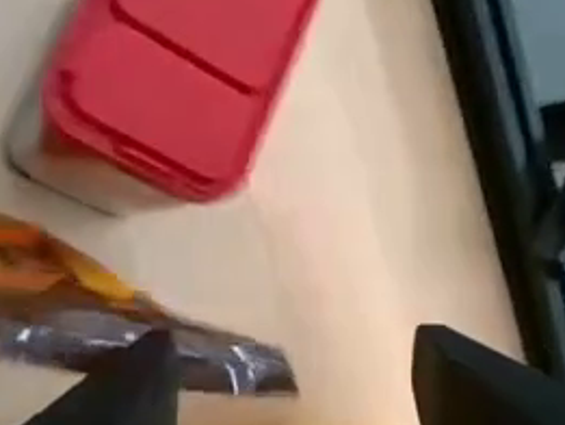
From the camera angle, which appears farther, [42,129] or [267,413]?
[267,413]

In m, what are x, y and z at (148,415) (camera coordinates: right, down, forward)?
(-0.017, 0.026, 0.088)

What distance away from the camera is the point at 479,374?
90 millimetres

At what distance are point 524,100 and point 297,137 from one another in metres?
0.102

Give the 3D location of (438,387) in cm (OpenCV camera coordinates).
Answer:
(2.1, 2.3, 9.5)

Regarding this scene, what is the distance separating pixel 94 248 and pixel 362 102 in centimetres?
12.1

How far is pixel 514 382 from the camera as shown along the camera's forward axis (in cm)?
8.9

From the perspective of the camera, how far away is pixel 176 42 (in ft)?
0.513

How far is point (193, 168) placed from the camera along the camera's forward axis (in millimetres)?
156

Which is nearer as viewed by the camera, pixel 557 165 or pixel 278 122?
pixel 278 122

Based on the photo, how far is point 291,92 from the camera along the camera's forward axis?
0.879 ft

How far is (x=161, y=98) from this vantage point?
0.154 meters

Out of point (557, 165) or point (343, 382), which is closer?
point (343, 382)

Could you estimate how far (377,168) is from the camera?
286 millimetres

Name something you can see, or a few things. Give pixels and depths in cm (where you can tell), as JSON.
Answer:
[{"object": "orange packet", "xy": [16, 287]}, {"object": "red tin", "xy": [172, 40], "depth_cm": 15.6}]

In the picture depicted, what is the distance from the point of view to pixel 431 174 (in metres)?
0.299

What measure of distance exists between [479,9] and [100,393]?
0.256 m

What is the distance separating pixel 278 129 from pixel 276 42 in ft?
0.317
